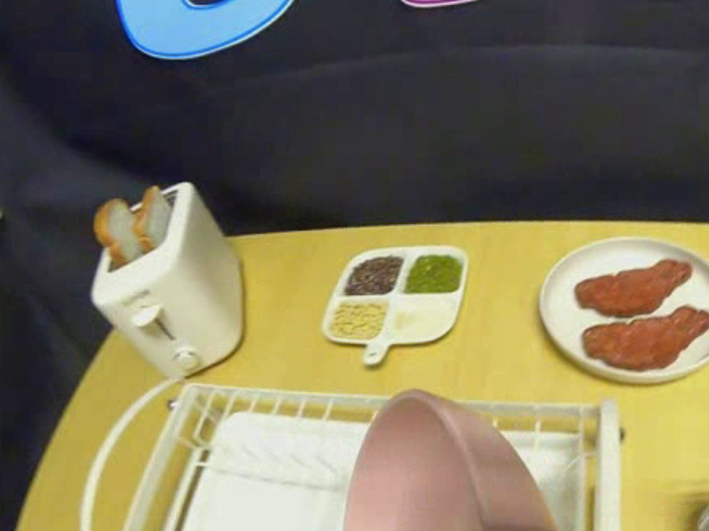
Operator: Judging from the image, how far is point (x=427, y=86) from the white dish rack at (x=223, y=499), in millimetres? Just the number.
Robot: 569
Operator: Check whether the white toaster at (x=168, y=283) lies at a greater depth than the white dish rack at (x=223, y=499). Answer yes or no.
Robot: Yes.
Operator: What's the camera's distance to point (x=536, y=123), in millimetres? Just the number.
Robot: 626
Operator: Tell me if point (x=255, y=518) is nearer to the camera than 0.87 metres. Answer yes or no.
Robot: Yes.
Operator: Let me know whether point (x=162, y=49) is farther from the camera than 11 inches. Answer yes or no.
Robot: Yes.
